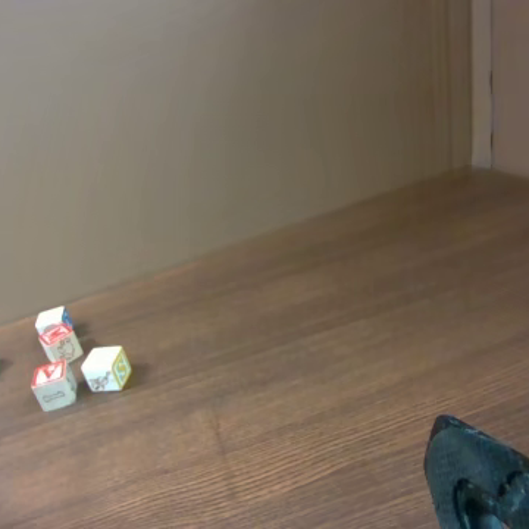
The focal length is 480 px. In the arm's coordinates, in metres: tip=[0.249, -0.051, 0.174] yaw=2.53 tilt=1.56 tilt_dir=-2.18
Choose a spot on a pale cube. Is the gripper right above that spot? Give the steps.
Pale cube: pixel (105, 368)
Going straight down, the gripper lands: below the picture
Gap right in the picture ≈ -0.127 m
Gap up in the picture ≈ 0.272 m
Picture right, in the arm's axes = (cos(yaw), sin(yaw)) = (cos(2.53), sin(2.53)) = (-0.819, 0.574)
Picture up, in the arm's axes = (-sin(yaw), cos(yaw)) = (-0.574, -0.819)
Move = gap right × picture right + gap up × picture up = -0.127 × (-0.819, 0.574) + 0.272 × (-0.574, -0.819) = (-0.052, -0.296) m
New position = tip + move = (0.249, -0.051) + (-0.052, -0.296) = (0.197, -0.347) m
Length of the move = √((-0.052)² + (-0.296)²) = 0.301 m
Lined up (within 0.02 m)? 0.301 ≥ 0.02, so no
